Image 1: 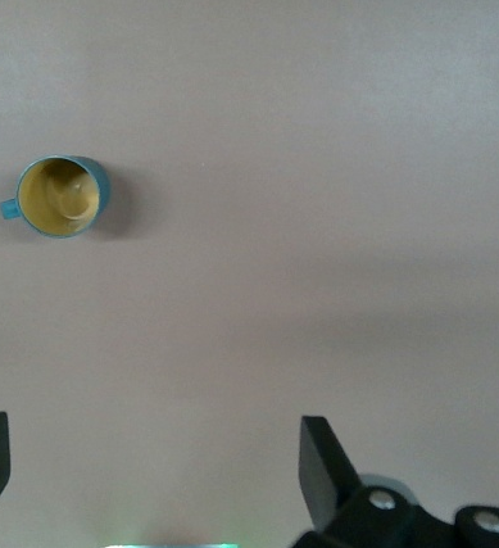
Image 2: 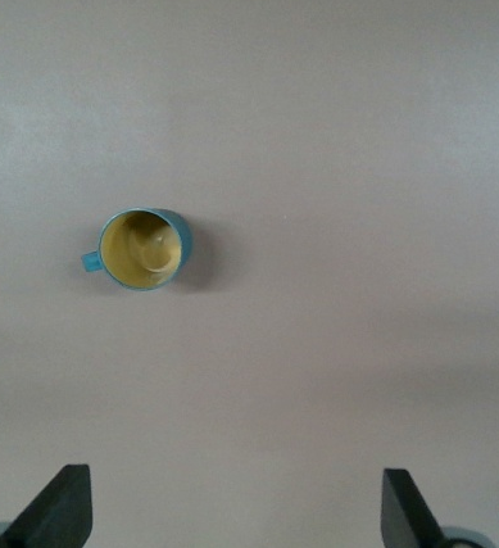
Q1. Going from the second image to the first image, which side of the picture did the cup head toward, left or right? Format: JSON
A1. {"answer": "left"}

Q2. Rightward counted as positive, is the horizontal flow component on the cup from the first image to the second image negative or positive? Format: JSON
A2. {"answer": "positive"}

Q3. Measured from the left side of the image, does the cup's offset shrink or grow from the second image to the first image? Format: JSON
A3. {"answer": "shrink"}

